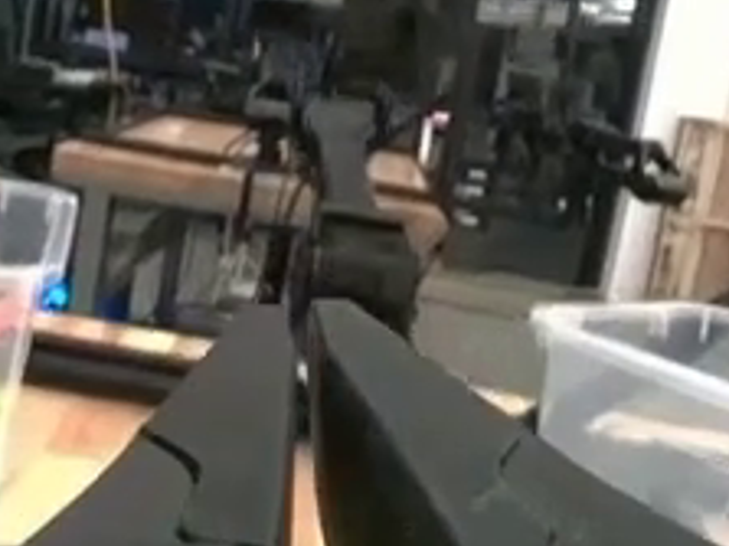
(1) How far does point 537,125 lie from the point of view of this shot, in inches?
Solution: About 86.7 inches
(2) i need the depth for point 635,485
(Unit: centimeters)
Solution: About 61.6 centimeters
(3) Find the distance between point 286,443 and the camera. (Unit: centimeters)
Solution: About 7.6 centimeters
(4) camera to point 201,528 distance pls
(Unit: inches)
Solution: About 2.5 inches
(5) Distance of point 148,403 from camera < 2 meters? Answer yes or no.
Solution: Yes
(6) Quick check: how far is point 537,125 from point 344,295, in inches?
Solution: About 60.5 inches
